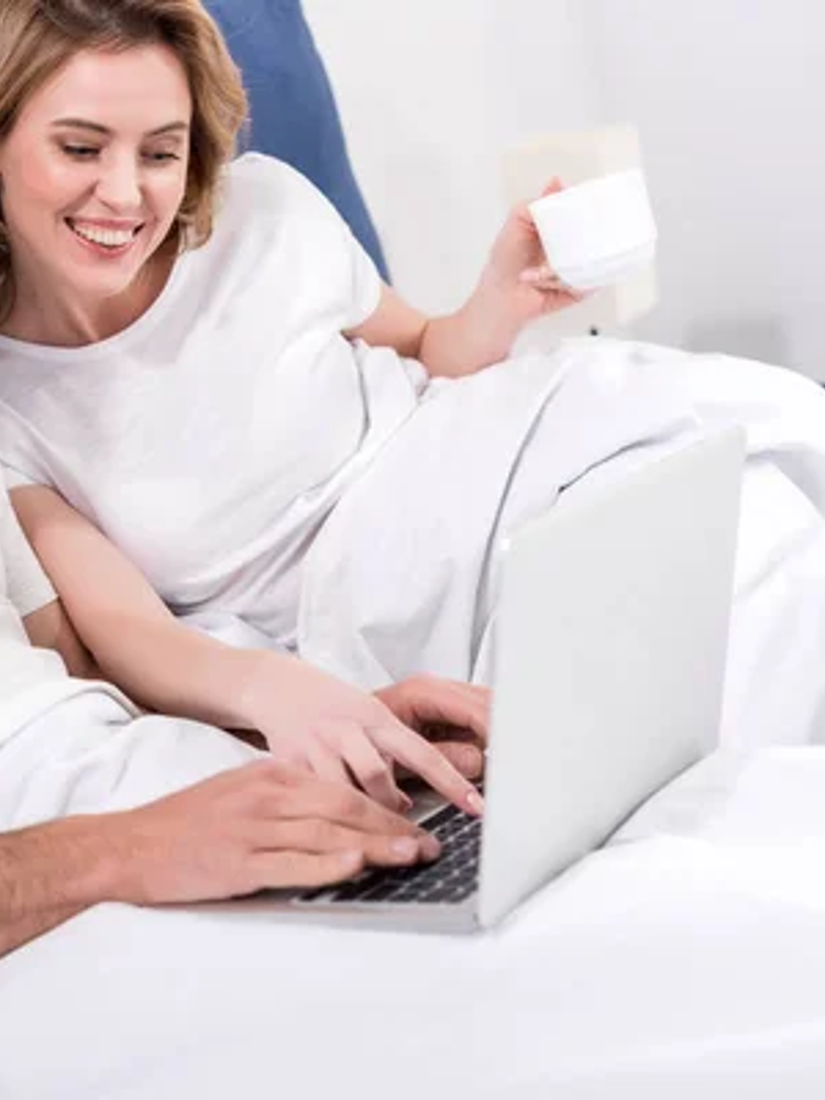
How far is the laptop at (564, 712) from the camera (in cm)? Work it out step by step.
Endpoints: (737, 432), (365, 928)
Real size: about 35.2 cm
Size in the image = sqrt((737 - 365)^2 + (928 - 432)^2) = 620 px
Focal length: about 2080 px
Depth = focal length * real size / size in the image = 2080 * 35.2 / 620 = 118.1 cm
